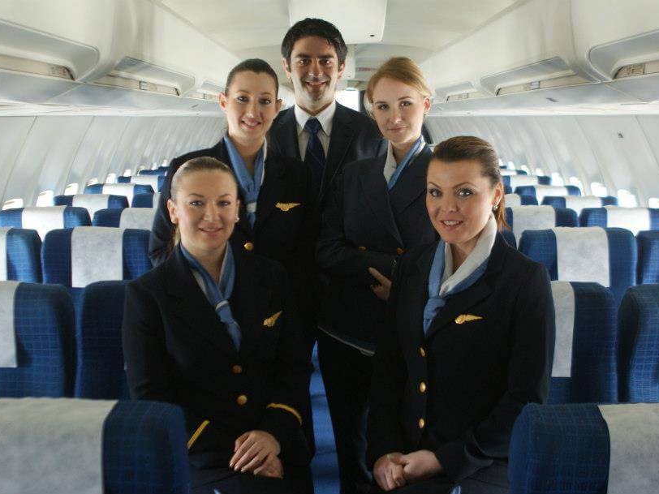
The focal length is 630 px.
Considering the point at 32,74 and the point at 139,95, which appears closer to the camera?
the point at 32,74

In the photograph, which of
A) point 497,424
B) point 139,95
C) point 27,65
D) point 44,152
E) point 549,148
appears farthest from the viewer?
point 549,148

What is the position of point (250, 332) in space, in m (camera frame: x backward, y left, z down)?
(-2.08, 0.26, 0.28)

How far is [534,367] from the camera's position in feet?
5.85

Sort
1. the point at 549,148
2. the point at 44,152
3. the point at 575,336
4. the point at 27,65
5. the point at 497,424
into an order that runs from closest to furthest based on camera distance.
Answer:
the point at 497,424, the point at 575,336, the point at 27,65, the point at 44,152, the point at 549,148

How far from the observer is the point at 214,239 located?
6.85 feet

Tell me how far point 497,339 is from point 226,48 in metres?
8.73

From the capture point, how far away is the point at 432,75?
10954 mm

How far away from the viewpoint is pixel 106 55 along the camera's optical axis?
15.3ft

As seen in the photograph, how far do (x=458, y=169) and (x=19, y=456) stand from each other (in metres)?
1.35

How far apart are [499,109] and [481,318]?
8086 mm

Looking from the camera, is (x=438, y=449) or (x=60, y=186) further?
(x=60, y=186)

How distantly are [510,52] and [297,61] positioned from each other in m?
4.28

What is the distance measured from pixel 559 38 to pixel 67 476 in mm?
4658

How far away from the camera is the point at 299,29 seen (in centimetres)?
259

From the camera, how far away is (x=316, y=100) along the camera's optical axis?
2.63 metres

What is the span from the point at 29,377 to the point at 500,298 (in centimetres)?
163

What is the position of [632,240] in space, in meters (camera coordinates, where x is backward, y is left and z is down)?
(-3.79, -1.81, -0.04)

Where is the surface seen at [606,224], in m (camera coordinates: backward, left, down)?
(-6.01, -2.63, -0.22)

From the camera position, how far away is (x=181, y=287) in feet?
6.63

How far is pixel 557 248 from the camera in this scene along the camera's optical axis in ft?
12.2

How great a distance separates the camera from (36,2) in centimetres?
335

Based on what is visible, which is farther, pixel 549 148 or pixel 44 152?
pixel 549 148
